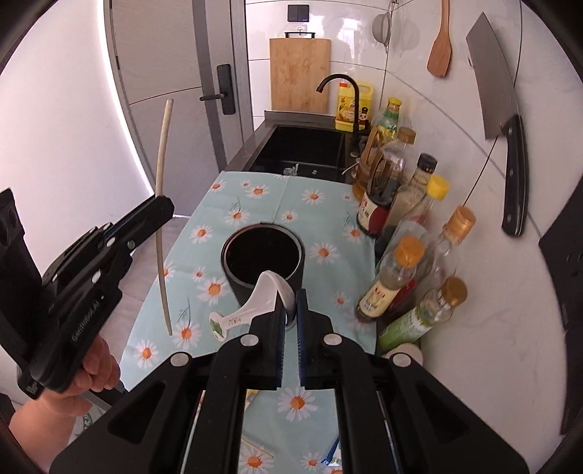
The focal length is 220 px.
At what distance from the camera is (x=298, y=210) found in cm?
56.2

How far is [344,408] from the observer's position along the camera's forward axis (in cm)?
4.9

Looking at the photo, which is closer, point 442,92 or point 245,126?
point 442,92

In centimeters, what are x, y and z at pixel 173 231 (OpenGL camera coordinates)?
(-97.7, 9.1, -171.0)

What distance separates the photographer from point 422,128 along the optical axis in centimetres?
39.2

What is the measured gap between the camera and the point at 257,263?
353 mm

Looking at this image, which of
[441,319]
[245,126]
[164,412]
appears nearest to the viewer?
[164,412]

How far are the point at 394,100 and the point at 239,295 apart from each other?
0.587 meters

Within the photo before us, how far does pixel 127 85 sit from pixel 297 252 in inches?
59.44

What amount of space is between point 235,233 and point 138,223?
18.5 centimetres

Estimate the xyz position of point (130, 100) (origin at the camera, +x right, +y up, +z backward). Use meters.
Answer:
(-1.008, 0.898, -0.934)

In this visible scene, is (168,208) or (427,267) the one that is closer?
(168,208)

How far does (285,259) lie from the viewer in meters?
0.335

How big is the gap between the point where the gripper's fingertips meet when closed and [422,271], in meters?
0.214

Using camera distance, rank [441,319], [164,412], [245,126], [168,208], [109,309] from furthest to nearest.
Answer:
[245,126] → [441,319] → [168,208] → [109,309] → [164,412]

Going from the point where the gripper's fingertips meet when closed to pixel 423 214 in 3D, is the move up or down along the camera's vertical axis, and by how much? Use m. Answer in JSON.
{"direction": "up", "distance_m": 0.078}

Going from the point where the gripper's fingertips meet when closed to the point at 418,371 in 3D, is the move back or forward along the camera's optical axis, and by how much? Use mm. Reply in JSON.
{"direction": "back", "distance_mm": 72}

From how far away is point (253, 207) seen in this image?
0.571 metres

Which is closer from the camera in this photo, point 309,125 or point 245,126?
point 309,125

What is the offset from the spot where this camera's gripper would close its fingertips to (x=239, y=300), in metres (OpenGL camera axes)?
(-0.072, -0.046, -0.176)

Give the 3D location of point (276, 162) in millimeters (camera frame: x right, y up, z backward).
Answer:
(-60, 363, -981)

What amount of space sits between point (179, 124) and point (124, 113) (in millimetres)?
474

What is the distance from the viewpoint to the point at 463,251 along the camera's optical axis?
0.774 ft

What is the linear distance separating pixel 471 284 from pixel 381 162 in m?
0.276

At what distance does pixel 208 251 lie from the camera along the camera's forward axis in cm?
48.3

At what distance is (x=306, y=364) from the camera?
7.1 centimetres

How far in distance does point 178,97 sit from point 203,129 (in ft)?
0.857
